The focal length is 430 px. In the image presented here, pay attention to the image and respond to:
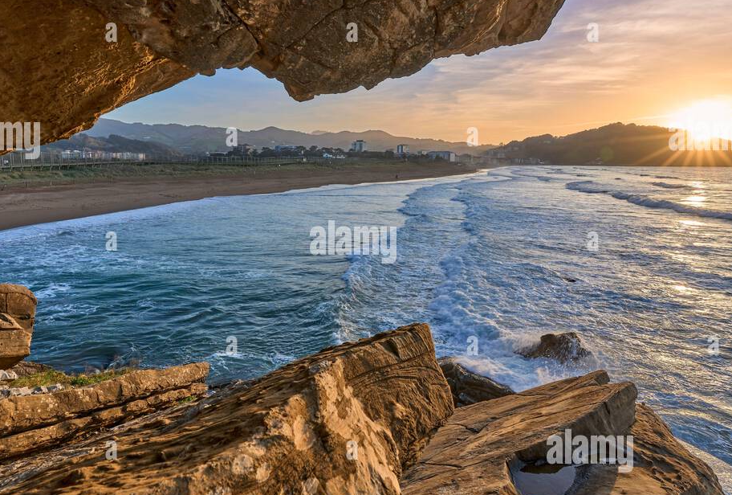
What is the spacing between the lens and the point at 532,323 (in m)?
14.0

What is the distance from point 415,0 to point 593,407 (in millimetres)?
6999

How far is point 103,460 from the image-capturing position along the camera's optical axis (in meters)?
3.06

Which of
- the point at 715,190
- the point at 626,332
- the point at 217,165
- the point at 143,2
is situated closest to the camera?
the point at 143,2

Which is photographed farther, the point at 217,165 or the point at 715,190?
the point at 217,165

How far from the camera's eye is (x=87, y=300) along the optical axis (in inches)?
642

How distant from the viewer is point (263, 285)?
61.3ft

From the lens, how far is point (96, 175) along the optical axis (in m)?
54.6

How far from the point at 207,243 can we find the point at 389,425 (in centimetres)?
2414

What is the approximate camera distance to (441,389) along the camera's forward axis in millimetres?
5870

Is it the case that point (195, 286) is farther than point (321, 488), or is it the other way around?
point (195, 286)

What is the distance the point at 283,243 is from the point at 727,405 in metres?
22.2

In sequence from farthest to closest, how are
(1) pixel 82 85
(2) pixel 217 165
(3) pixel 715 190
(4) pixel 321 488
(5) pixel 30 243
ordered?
(2) pixel 217 165 → (3) pixel 715 190 → (5) pixel 30 243 → (1) pixel 82 85 → (4) pixel 321 488

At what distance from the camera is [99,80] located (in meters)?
8.27

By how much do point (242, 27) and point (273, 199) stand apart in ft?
139

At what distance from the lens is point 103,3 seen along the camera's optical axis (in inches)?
242

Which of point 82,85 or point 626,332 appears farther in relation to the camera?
point 626,332

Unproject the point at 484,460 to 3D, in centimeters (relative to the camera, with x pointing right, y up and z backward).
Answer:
(125, -226, -443)

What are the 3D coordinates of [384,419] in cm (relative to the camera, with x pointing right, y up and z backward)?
(21, -197, -478)

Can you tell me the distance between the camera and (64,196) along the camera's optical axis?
41.0 m

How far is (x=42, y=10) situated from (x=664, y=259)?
2554 centimetres

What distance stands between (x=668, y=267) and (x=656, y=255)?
2.80 meters

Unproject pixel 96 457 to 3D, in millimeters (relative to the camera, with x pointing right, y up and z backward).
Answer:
(-2163, -1693, -3271)
